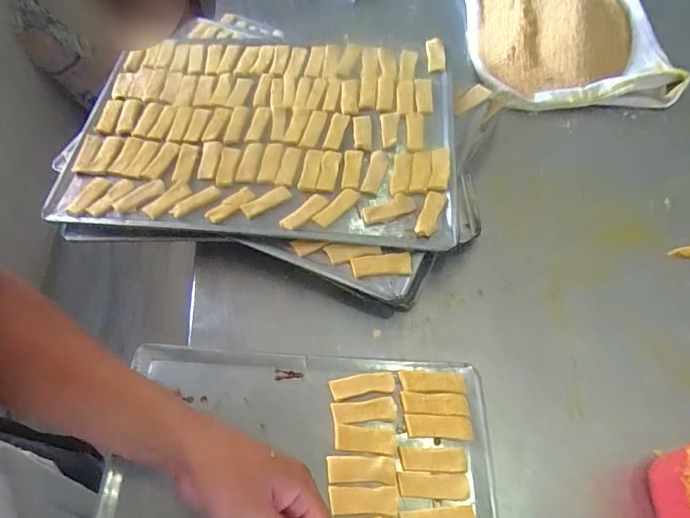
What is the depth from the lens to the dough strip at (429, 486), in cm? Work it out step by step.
Edge pixels: (398, 485), (470, 488)
Physical size across the view ~ 6.0 cm
Apparent size = sqrt((470 - 398)**2 + (488 - 485)**2) = 72 px
Focal length ~ 460 px
Distance = focal length * physical size / apparent size = 460 * 6.0 / 72 = 38.3 cm
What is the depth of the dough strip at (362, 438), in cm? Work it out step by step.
Edge pixels: (334, 438), (397, 443)
Physical size across the view ~ 5.5 cm
Apparent size = sqrt((397 - 334)**2 + (443 - 438)**2) = 63 px
Distance = focal length * physical size / apparent size = 460 * 5.5 / 63 = 40.2 cm
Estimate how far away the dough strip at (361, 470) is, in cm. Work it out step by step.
Edge pixels: (326, 470), (396, 470)
Physical size across the view ~ 5.9 cm
Apparent size = 396 - 326 = 70 px
Distance = focal length * physical size / apparent size = 460 * 5.9 / 70 = 38.8 cm
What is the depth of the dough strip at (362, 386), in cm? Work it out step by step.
Edge pixels: (329, 390), (395, 380)
Physical size across the view ~ 6.1 cm
Apparent size = sqrt((395 - 329)**2 + (390 - 380)**2) = 67 px
Distance = focal length * physical size / apparent size = 460 * 6.1 / 67 = 41.9 cm
